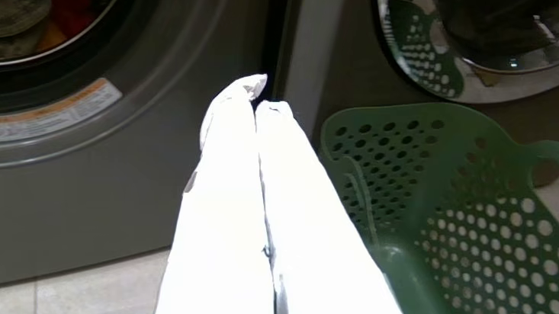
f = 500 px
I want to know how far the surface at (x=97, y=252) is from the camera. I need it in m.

I'd say 0.79 m.

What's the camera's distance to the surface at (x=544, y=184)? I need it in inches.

The depth is 43 in.

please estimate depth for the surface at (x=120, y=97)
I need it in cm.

62 cm from the camera.

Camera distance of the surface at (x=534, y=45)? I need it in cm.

The camera is 75 cm from the surface at (x=534, y=45).

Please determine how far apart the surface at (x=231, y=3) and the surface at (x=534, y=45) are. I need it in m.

Close to 0.46 m.

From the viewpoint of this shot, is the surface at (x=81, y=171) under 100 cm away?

Yes

